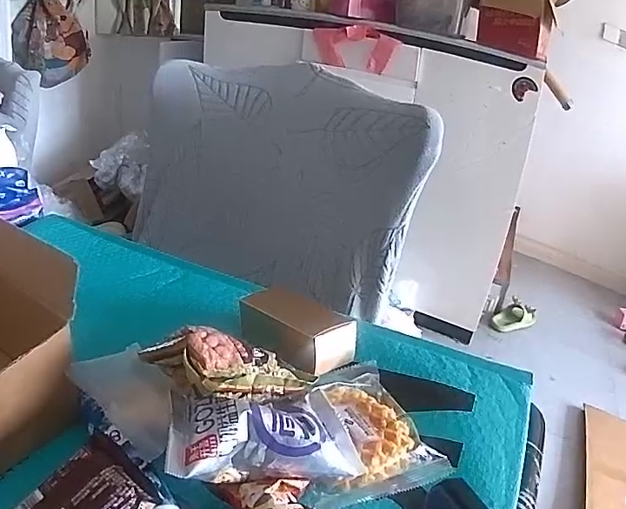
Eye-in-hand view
How far is the surface at column 577, row 277 from where the picture was taken? Measure in feet. Roughly 8.5ft.
i need the depth for the surface at column 177, row 297
Measure in feet. Roughly 1.7ft.
Which one's nearer, the surface at column 111, row 213 or the surface at column 391, row 120? The surface at column 391, row 120.
